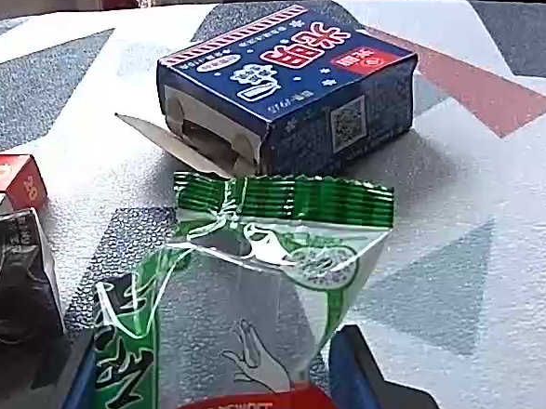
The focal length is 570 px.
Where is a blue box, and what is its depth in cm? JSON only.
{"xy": [295, 91], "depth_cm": 21.1}
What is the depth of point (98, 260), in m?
0.214
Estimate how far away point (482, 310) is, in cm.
17.0
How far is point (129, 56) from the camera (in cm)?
34.7
